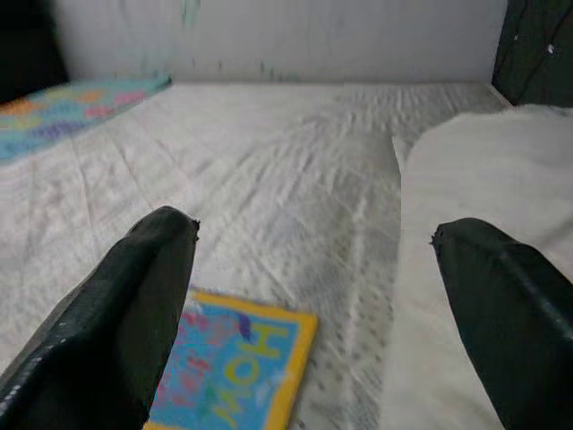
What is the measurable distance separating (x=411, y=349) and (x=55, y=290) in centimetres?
43.5

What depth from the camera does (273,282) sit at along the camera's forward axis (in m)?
0.461

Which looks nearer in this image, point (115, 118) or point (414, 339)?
point (414, 339)

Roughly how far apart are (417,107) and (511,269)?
1.076 m

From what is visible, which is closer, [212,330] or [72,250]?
[212,330]

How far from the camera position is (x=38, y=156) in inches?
35.50

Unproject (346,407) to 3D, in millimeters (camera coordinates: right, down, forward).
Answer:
(54, 174, 326)

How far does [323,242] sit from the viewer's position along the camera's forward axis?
533 millimetres

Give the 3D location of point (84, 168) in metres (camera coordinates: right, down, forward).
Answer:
(-0.449, -0.095, 0.812)

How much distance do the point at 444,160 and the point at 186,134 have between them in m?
0.700

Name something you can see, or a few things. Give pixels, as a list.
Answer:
- wall (269, 37)

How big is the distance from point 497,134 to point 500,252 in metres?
0.434

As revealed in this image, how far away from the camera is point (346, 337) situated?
39.1 centimetres

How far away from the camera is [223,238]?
0.544m

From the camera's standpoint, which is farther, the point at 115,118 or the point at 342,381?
the point at 115,118

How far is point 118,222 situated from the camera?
60.2 cm

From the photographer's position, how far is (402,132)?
894 millimetres

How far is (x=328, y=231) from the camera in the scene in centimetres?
55.5
